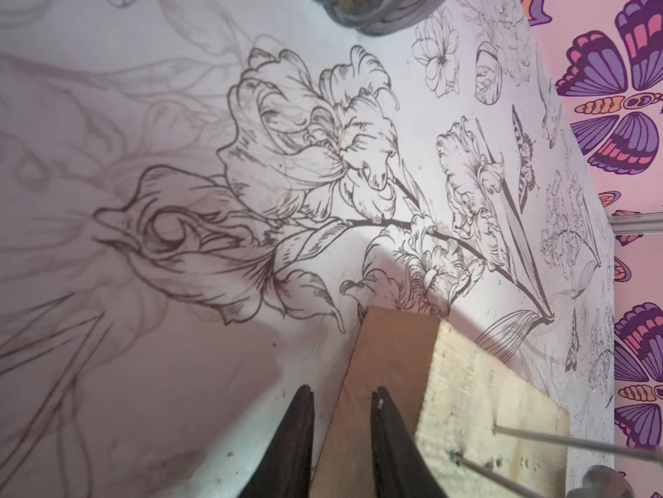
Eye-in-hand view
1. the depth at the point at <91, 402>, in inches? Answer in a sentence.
The point at <91, 402> appears at a camera distance of 3.0 in.
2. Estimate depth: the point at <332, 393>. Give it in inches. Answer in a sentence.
The estimated depth of the point at <332, 393> from the camera is 4.8 in.
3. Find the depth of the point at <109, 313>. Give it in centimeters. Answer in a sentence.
Seen from the camera, the point at <109, 313> lies at a depth of 7.8 cm.
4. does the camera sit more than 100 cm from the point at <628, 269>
Nope.
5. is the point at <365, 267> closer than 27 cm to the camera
Yep.
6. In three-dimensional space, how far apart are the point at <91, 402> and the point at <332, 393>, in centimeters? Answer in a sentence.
A straight line from the point at <91, 402> to the point at <332, 393> would be 7.9 cm long.
